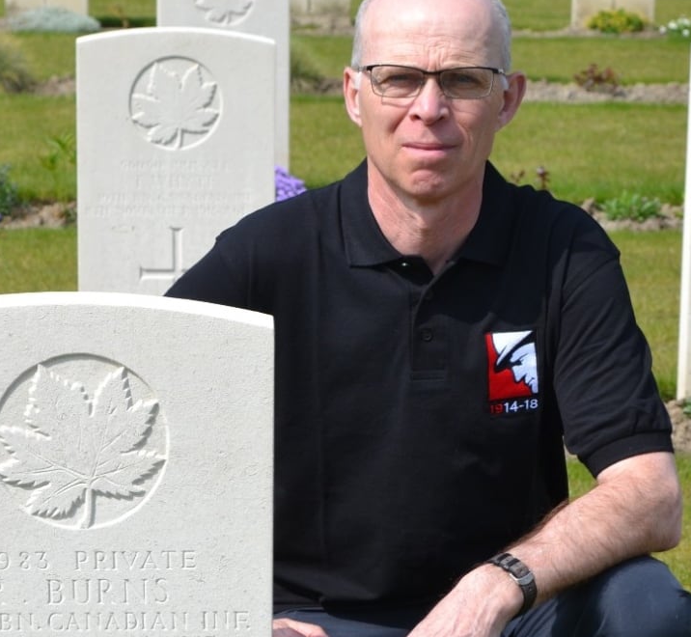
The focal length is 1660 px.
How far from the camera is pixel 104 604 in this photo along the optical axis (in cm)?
265

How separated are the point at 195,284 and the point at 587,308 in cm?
72

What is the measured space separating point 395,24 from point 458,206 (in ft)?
1.18

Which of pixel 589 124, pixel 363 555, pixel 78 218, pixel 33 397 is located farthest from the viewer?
pixel 589 124

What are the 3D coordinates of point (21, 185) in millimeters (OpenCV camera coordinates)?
(-1838, -753, 9391)

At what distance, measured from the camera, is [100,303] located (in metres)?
2.51

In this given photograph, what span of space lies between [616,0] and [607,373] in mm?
15874

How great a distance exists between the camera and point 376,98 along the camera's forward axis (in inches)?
118

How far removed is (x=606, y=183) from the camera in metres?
9.87

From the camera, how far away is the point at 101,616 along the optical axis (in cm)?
265

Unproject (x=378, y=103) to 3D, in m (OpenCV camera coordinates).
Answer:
(0.06, -0.39, 2.99)

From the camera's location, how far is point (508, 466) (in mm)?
3017

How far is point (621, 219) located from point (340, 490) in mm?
6427

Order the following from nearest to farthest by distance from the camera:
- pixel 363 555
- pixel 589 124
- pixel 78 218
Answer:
pixel 363 555 → pixel 78 218 → pixel 589 124

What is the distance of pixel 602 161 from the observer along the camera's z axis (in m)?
10.7

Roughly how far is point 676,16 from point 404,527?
17.0 meters

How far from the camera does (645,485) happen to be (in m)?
2.84

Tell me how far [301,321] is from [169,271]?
4.02 meters

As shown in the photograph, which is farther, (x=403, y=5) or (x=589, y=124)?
(x=589, y=124)

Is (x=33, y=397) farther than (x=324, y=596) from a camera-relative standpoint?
No

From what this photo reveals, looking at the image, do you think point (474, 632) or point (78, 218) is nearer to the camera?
point (474, 632)

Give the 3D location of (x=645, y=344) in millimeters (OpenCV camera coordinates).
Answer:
(548, 47, 3031)

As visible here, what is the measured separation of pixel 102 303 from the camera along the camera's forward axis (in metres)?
2.51
